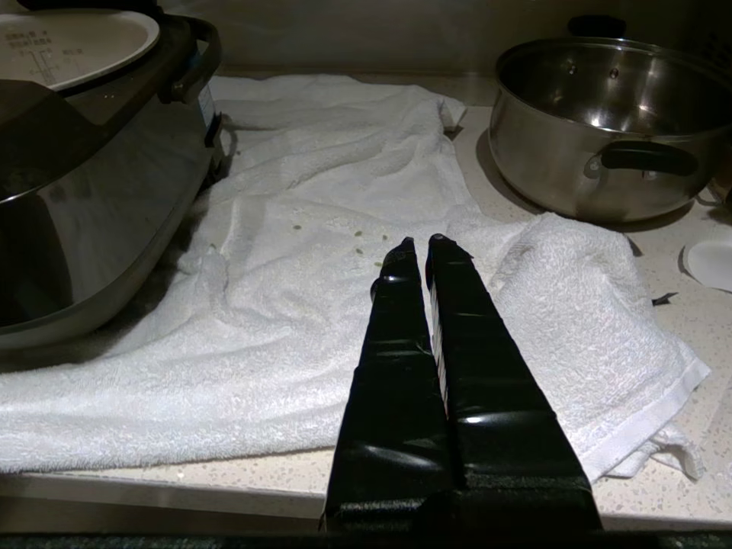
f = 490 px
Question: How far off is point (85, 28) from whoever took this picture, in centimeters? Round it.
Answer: Maybe 50 centimeters.

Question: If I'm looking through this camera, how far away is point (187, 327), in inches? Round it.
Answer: Point (187, 327) sits about 15 inches away.

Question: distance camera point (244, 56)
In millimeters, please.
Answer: It's about 739 millimeters away.

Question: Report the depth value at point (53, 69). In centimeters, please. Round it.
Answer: Looks like 52 centimeters.

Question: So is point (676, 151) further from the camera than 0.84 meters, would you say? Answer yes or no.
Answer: no

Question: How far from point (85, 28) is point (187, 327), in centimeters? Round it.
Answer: I'd say 33 centimeters.

